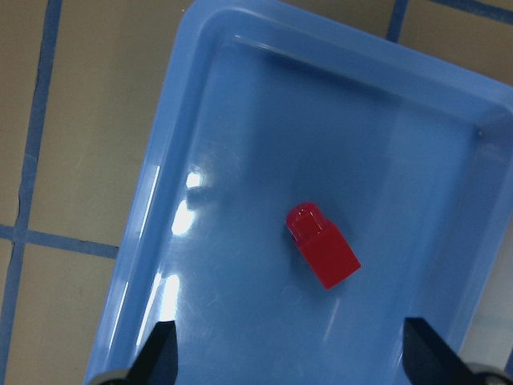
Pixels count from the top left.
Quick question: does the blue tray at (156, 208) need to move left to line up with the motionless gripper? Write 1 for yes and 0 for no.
0
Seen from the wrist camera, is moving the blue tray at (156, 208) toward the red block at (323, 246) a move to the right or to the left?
right
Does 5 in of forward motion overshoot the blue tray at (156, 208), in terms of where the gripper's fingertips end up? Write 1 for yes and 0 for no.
1
